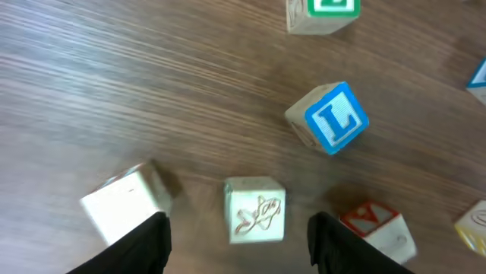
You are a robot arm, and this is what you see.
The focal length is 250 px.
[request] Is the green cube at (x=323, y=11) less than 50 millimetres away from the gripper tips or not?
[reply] no
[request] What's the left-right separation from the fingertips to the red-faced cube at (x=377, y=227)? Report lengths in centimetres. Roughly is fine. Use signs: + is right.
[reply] 8
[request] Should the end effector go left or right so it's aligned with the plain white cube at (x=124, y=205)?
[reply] left
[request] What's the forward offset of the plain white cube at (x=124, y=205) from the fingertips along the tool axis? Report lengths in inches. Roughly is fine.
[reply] 1
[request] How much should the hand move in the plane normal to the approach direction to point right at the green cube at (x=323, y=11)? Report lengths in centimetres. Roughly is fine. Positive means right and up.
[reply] 4, 7
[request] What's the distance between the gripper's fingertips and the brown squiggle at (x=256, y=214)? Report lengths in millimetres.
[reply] 40
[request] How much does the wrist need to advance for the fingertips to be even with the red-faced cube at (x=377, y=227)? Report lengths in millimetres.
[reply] 39
